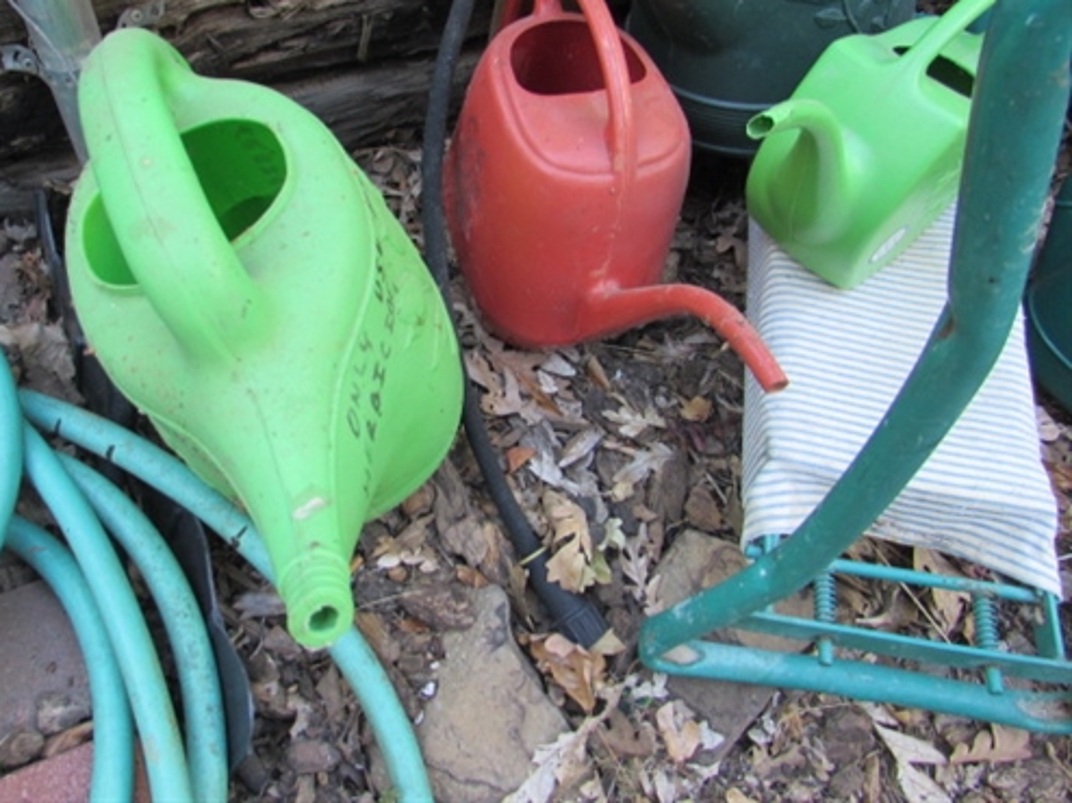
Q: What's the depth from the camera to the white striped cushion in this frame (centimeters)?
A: Approx. 92.9 centimetres
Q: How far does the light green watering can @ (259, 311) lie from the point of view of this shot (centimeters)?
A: Approx. 69.6 centimetres
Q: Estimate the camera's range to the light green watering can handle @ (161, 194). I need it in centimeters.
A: Approx. 65.4 centimetres
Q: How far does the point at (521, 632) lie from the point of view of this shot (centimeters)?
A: Approx. 95.2 centimetres
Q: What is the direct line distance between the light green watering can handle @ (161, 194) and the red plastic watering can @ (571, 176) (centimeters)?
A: Approx. 32.6 centimetres
